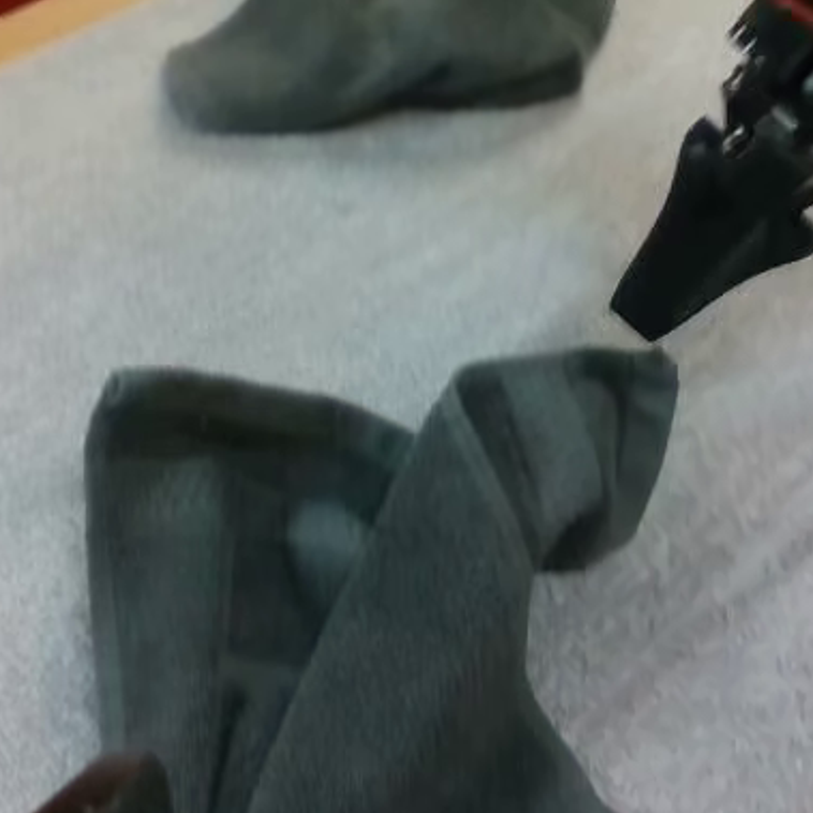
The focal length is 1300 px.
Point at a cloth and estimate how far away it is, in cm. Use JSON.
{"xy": [355, 28], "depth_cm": 62.7}
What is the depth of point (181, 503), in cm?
47.1
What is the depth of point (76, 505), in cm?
51.2
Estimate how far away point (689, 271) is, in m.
0.441
